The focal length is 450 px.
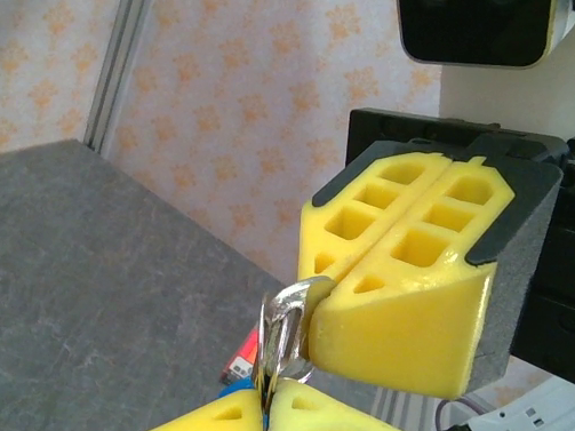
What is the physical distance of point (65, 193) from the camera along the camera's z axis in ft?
2.325

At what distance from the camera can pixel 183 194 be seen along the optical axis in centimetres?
88.5

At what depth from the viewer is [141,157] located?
892 mm

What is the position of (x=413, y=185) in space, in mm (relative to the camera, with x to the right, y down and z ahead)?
(32, -7, 117)

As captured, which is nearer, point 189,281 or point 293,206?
point 189,281

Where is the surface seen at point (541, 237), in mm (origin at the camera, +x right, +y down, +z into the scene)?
(61, 5, 109)

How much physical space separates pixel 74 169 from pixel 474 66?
770mm

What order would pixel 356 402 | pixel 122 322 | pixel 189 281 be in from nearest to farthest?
pixel 122 322
pixel 356 402
pixel 189 281

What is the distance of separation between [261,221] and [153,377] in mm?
389

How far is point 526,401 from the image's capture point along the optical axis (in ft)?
1.443

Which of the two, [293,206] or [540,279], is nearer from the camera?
[540,279]

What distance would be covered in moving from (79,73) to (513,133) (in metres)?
0.813

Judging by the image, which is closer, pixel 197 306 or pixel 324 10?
pixel 197 306

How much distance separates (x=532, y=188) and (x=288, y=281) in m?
0.767

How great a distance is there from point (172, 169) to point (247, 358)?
17.32 inches

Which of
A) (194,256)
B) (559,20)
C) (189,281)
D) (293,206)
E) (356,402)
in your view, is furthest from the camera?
(293,206)

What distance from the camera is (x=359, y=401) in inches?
25.29

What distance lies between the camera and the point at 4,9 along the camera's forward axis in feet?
1.955

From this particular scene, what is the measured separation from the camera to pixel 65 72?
0.753 meters

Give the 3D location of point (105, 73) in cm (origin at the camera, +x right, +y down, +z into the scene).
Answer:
(-33.7, -26.2, 82.8)

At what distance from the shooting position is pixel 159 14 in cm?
78.6

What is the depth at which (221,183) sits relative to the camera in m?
0.846

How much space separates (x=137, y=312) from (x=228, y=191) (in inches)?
12.96
